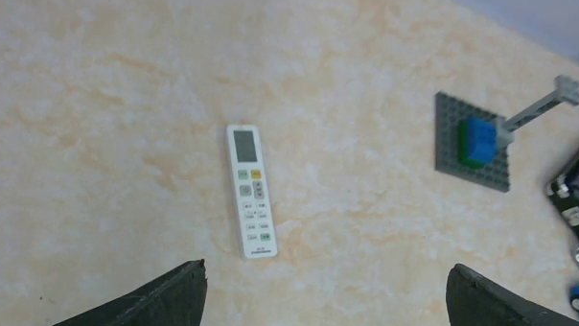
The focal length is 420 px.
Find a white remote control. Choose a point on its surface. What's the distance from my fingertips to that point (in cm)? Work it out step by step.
Where the fingertips would meet: at (322, 274), depth ≈ 14.9 cm
White remote control: at (257, 229), depth ≈ 43.4 cm
Ahead = object depth - fingertip depth = 43.4 - 14.9 = 28.5 cm
Right of the fingertips ≈ -6.8 cm
Down from the fingertips ≈ -1.0 cm
Distance = √(ahead² + right² + down²) = √(28.5² + (-6.8)² + (-1.0)²) = 29.3 cm
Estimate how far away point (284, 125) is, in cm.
50.1
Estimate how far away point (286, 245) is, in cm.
45.8
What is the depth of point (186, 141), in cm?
44.7
